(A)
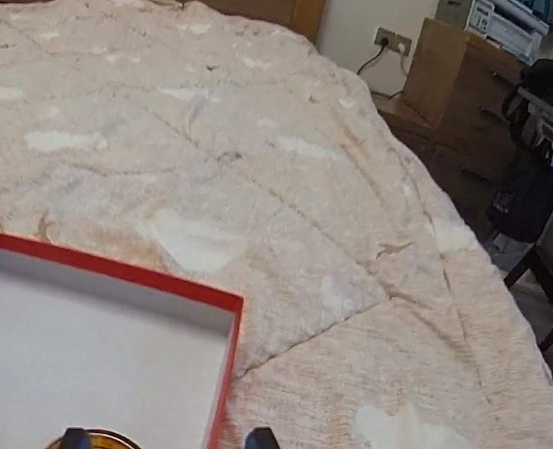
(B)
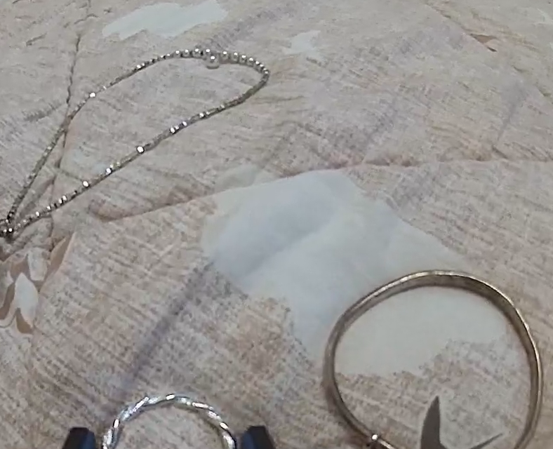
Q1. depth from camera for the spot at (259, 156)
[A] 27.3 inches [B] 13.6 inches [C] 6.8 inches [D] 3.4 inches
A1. [C]

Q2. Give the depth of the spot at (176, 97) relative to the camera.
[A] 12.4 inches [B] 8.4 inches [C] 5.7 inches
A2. [B]

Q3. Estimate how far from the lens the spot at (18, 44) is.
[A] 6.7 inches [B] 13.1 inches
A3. [B]

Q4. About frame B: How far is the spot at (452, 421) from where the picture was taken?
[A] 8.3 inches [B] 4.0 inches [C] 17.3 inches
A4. [B]

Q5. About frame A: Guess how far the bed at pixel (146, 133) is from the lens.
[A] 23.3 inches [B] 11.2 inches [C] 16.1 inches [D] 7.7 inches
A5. [A]

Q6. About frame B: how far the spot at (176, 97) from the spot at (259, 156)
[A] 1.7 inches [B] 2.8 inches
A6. [B]

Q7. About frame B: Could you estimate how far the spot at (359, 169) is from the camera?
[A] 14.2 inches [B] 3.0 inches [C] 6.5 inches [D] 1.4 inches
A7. [C]

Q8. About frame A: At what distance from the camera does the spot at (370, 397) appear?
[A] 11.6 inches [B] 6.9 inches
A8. [A]

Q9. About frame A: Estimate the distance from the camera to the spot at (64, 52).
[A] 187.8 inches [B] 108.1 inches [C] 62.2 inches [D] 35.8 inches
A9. [D]

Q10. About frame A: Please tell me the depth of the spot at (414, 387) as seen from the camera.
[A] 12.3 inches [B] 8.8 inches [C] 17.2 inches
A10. [A]

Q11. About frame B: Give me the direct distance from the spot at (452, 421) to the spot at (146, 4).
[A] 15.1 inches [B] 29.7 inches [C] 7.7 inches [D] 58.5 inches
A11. [A]

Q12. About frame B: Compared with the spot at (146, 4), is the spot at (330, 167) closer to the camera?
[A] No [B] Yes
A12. [B]

